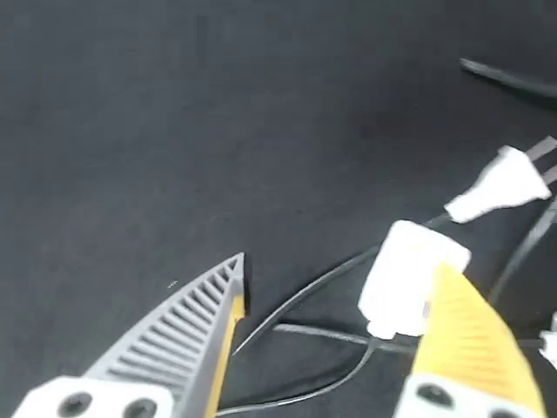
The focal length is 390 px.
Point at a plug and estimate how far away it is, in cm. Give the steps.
Position in the image: (511, 182)
Edge pixels: (496, 158), (510, 207)
Size in the image = sqrt((510 - 496)^2 + (207 - 158)^2) = 51 px
Actual size: about 2.4 cm
Distance from the camera = focal length * actual size / size in the image = 390 * 2.4 / 51 = 18.4 cm
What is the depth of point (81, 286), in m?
0.214
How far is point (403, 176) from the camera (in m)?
0.185
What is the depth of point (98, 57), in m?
0.186
